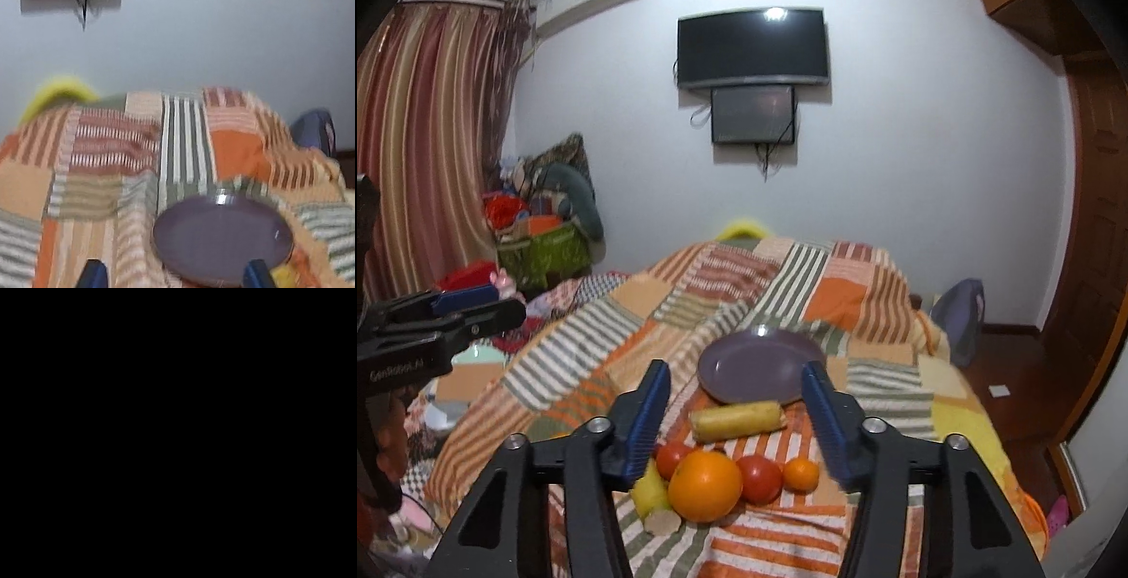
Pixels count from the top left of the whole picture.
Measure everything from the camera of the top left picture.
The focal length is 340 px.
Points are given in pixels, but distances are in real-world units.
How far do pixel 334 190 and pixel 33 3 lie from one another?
1269mm

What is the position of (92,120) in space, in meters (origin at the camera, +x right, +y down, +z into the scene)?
(-0.171, -0.049, 0.670)

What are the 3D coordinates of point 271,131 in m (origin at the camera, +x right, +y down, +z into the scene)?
(0.223, -0.032, 0.787)

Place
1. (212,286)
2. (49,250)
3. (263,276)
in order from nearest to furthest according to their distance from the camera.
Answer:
(263,276) < (212,286) < (49,250)

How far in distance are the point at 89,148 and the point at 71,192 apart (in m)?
0.11

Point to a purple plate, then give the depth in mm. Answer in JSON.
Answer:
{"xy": [221, 239], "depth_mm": 455}

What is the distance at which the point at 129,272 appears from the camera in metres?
0.37

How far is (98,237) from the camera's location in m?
0.46

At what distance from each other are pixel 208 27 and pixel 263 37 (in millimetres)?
296

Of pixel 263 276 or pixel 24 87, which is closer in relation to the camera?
pixel 263 276

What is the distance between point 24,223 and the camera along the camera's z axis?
0.45m

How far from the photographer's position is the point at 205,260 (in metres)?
0.42

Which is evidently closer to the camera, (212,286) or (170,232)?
(212,286)

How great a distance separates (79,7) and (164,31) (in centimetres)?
38.0

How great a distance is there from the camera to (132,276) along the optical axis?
367 mm

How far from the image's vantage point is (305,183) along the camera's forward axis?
26.42 inches

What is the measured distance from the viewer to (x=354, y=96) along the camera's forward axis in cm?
190.6

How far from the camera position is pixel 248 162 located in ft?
2.11
